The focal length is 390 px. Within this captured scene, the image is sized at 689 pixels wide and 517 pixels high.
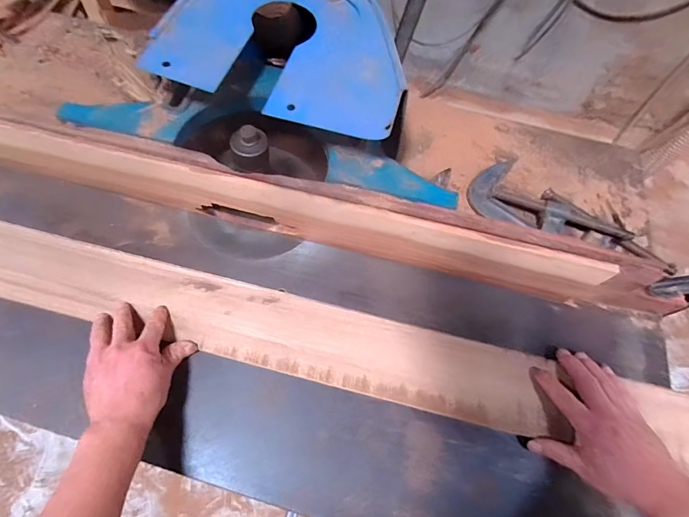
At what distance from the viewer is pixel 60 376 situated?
0.438m

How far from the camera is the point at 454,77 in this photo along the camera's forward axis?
1.727 meters

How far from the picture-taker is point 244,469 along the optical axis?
0.428m

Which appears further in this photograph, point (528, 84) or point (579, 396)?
point (528, 84)

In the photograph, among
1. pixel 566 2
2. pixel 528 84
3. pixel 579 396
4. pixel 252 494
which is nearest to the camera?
pixel 252 494

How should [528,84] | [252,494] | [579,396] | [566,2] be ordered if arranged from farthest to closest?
[528,84] > [566,2] > [579,396] > [252,494]

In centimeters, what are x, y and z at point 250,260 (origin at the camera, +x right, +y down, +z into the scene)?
(-13.4, 0.3, 53.8)

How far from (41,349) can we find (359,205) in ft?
1.425

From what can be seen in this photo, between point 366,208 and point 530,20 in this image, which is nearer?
point 366,208

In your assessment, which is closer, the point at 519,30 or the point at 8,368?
the point at 8,368

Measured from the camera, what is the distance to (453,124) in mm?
692

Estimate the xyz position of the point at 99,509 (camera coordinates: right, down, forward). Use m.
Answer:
(-0.199, 0.203, 0.295)

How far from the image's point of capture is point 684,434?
19.97 inches

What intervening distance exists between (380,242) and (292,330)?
166 mm

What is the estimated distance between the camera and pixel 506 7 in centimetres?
147.6

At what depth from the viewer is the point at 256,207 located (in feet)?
1.643

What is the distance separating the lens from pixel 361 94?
469mm

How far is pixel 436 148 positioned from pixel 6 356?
2.255ft

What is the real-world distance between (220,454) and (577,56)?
5.949ft

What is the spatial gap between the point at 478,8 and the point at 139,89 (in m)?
1.399

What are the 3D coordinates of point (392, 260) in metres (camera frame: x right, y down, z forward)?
(0.064, 0.003, 0.554)

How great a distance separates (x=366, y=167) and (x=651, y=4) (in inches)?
56.92

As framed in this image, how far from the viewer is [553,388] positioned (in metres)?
0.493
